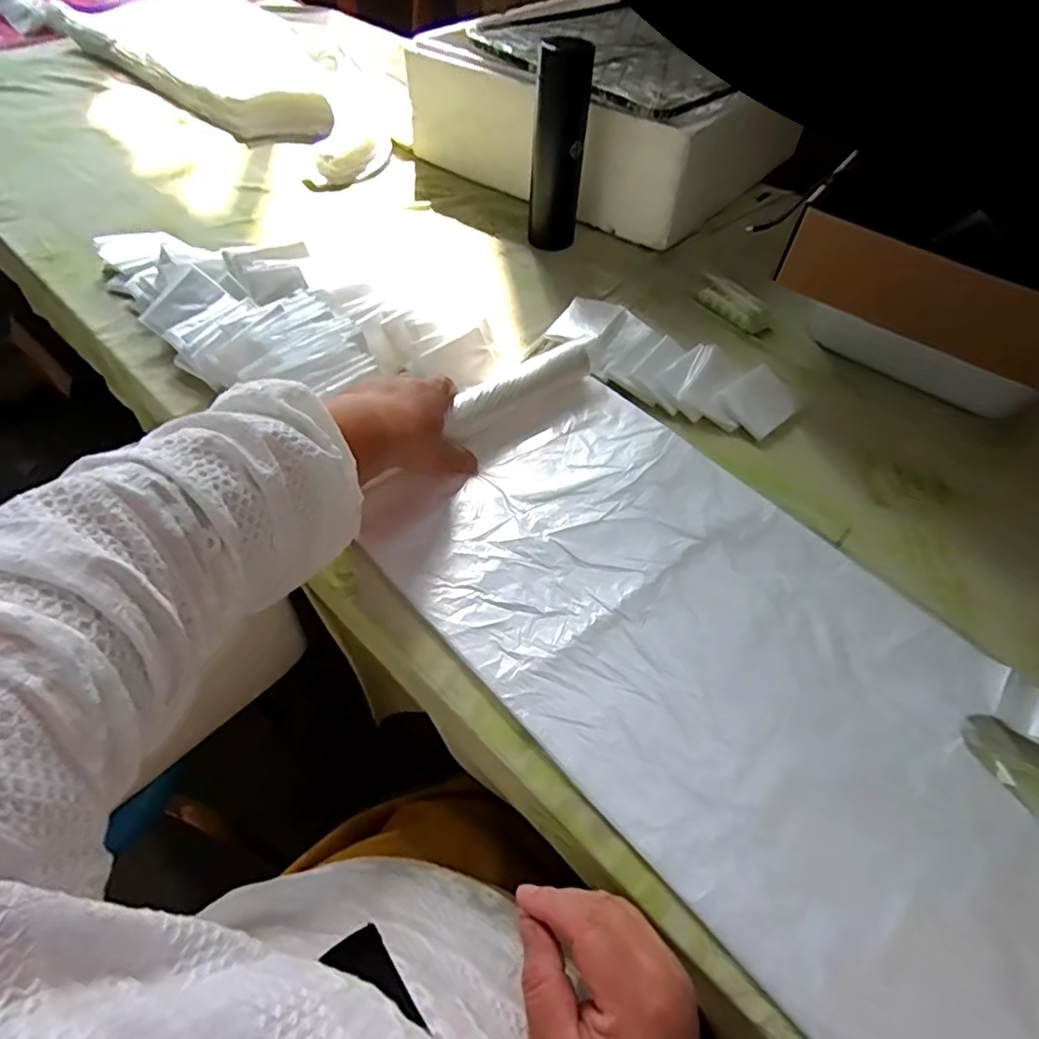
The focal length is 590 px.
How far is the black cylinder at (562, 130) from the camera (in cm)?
74.0
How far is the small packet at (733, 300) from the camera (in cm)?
72.0
